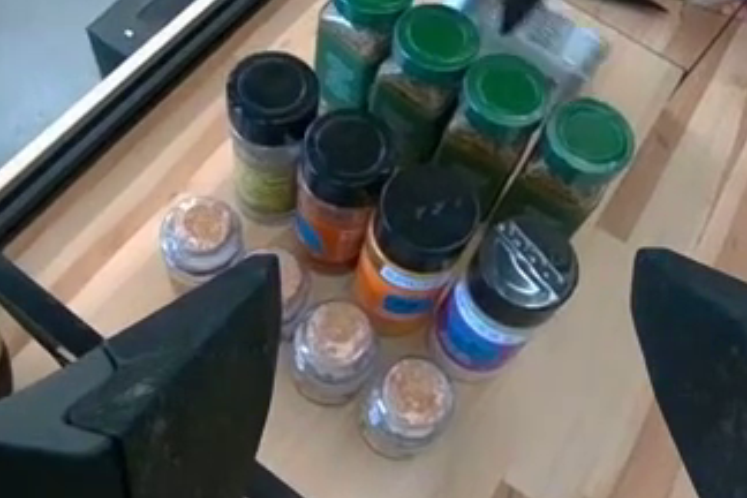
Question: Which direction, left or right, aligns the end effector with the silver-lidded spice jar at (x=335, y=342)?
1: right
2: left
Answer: 2

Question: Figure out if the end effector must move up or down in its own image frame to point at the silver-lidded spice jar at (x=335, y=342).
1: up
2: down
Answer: 2

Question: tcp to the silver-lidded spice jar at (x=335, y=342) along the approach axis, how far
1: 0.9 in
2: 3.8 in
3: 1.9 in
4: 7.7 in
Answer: 4

